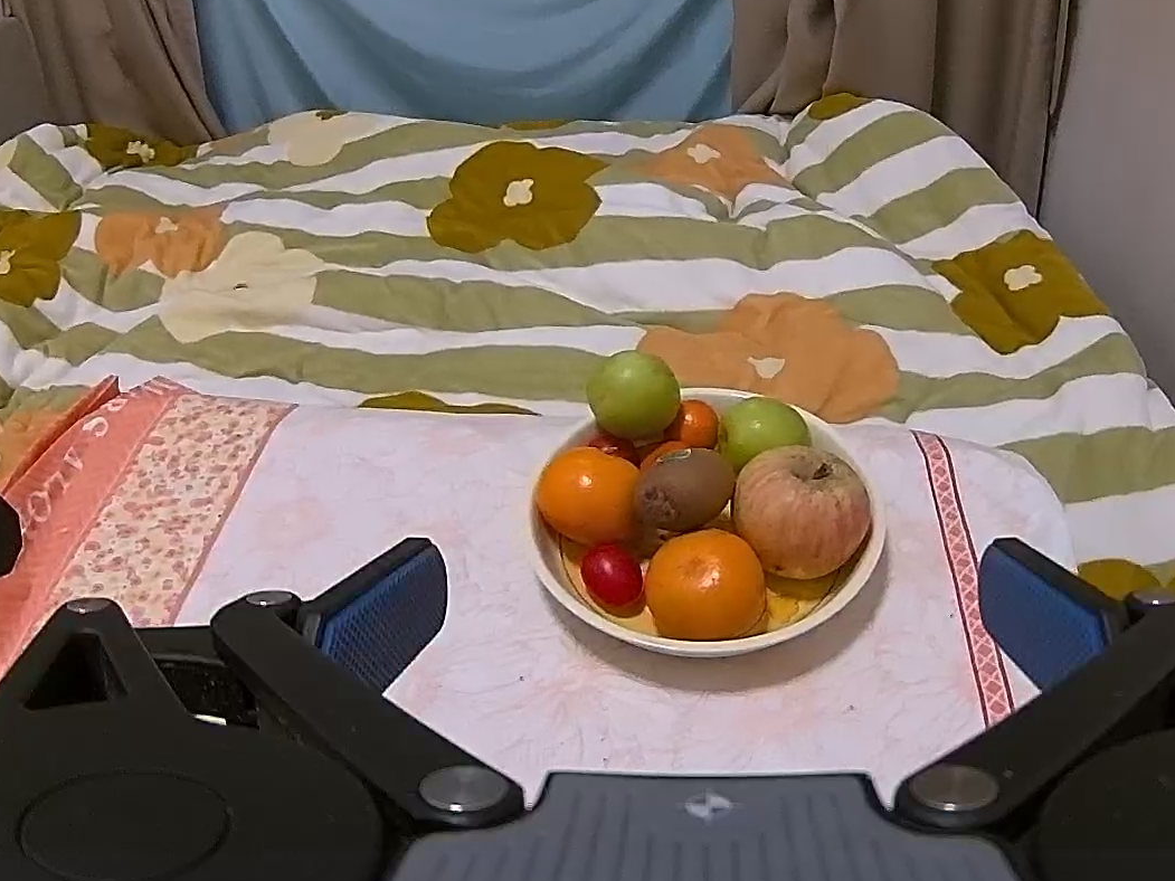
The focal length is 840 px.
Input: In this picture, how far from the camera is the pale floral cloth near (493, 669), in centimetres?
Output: 39.2 cm.
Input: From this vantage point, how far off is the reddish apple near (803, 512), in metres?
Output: 0.402 m.
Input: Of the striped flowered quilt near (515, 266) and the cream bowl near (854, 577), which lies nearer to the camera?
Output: The cream bowl.
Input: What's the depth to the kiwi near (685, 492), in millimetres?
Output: 408 mm.
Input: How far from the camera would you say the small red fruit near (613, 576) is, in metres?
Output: 0.418 m.
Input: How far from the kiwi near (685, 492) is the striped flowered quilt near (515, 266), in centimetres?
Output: 68.8 cm.
